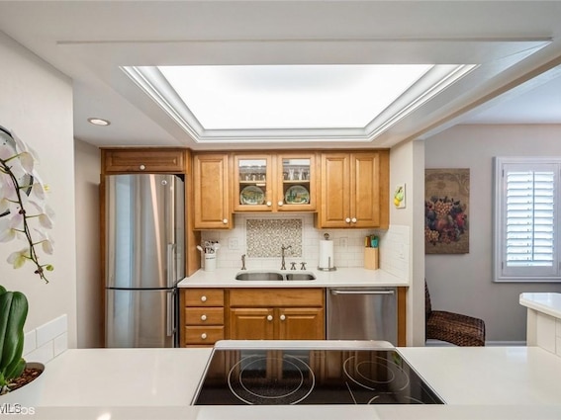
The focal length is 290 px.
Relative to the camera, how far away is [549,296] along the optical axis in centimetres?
136

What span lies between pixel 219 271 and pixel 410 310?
72.9 inches

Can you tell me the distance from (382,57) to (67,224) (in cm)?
152

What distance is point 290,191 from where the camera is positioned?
2983 mm

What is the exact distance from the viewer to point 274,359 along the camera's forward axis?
3.96ft

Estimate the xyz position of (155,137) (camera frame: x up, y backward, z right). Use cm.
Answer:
(61, -240, -106)

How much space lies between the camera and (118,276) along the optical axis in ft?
7.97

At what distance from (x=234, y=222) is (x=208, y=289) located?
0.89 metres

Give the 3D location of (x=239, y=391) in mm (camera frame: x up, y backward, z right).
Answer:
(-626, -985, -141)

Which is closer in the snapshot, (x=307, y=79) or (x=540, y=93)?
(x=307, y=79)

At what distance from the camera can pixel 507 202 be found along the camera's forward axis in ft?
10.5

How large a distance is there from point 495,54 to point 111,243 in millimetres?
2795

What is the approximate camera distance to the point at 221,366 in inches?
44.5

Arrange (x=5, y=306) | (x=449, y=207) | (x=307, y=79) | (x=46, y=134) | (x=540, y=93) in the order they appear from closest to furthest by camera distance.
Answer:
(x=5, y=306) → (x=46, y=134) → (x=307, y=79) → (x=540, y=93) → (x=449, y=207)

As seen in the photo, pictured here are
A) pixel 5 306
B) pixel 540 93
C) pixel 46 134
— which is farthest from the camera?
pixel 540 93

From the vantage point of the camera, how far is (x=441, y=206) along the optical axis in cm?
319

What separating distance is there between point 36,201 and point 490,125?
12.9ft

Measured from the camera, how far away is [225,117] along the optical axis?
2.48 meters

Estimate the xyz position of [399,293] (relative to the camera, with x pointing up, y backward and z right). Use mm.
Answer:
(-726, -2560, 1031)

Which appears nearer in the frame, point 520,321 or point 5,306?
point 5,306

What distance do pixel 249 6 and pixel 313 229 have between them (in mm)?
2548

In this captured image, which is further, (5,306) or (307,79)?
(307,79)

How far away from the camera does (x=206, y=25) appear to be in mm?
944
